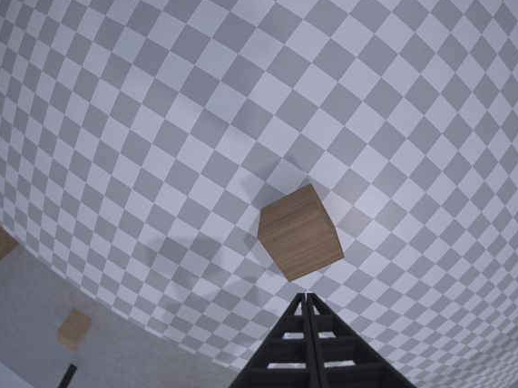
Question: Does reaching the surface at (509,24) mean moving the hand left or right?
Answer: right

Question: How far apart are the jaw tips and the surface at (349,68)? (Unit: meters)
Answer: 0.141 m

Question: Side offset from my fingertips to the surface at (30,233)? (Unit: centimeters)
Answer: 28.2 cm to the left

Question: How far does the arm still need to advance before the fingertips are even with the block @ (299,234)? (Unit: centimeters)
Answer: 5.5 cm

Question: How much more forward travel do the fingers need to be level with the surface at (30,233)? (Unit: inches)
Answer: 3.9 in

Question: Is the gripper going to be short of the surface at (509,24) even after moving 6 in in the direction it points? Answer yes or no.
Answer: no

